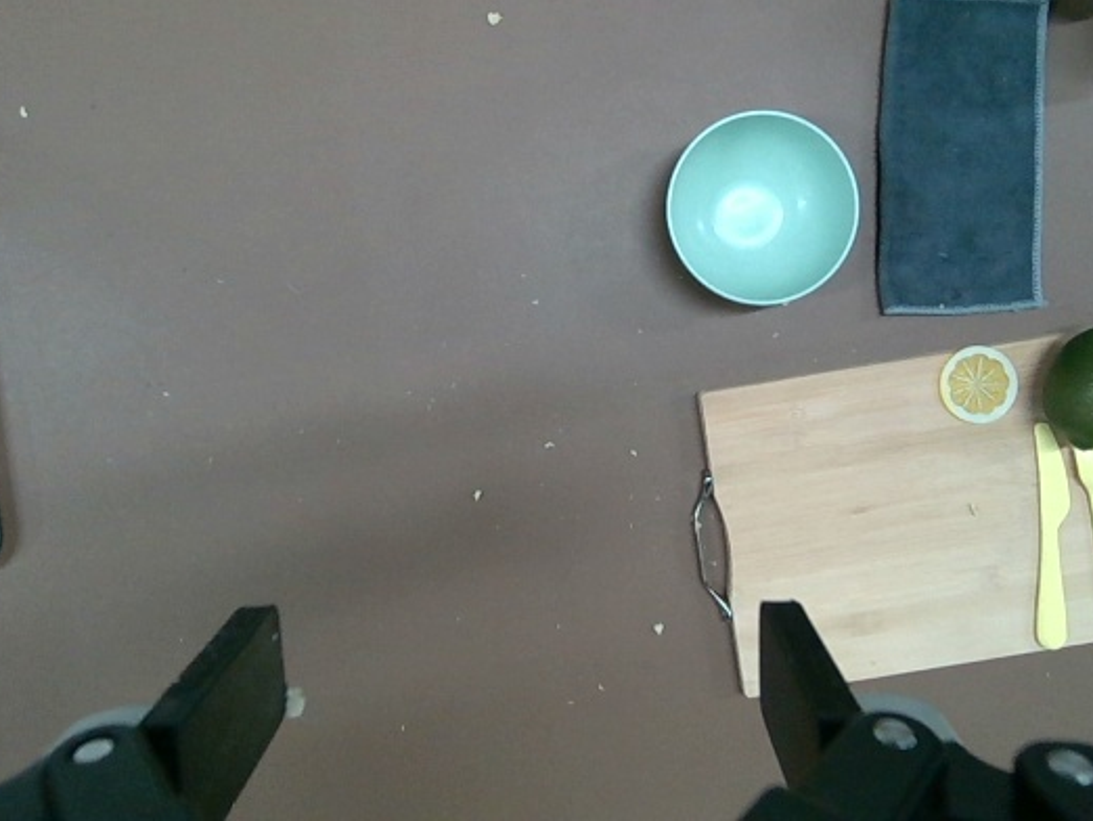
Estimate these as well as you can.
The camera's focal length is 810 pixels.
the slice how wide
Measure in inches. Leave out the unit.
2.3
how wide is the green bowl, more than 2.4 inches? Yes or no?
Yes
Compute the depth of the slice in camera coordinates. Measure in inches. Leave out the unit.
23.8
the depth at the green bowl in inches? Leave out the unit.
23.4
